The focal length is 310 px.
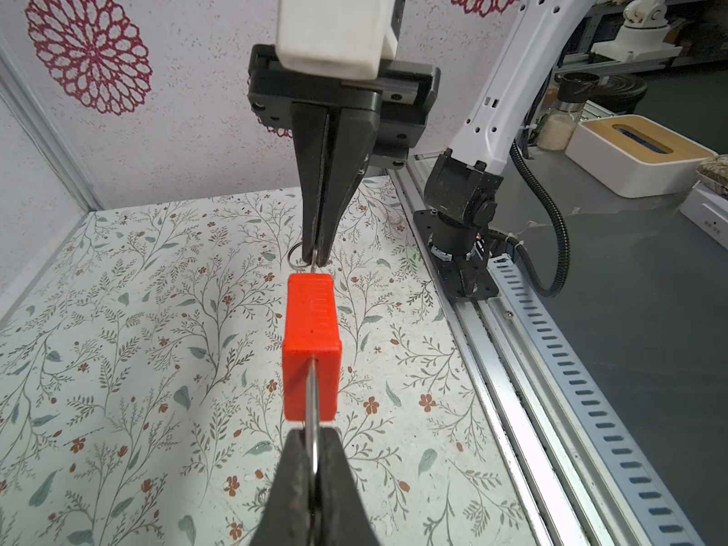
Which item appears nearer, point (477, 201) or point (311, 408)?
point (311, 408)

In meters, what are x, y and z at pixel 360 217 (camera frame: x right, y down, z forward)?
(-0.014, -0.101, 0.599)

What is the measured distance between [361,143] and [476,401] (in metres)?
0.318

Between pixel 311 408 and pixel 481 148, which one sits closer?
pixel 311 408

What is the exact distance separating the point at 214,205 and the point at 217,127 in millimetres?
160

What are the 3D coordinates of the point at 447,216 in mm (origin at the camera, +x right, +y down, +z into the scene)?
(115, -78, 473)

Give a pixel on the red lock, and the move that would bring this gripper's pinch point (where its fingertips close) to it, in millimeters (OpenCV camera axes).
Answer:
(312, 341), offset (-1, -28, 10)

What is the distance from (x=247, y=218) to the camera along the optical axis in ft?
1.973

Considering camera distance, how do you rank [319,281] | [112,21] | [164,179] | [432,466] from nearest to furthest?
[319,281] < [432,466] < [112,21] < [164,179]

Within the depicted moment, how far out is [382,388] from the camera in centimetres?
37.7

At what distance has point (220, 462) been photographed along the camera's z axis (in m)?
0.312

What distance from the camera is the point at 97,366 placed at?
0.376 metres

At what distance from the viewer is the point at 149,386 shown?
14.22 inches

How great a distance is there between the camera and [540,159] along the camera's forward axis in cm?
72.7

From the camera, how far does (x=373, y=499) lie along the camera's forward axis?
0.996ft

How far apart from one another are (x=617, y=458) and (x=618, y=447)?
0.012 meters

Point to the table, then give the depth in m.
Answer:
(91,378), 0.364 m

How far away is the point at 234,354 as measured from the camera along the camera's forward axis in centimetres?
39.7

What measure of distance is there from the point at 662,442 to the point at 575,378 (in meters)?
0.077
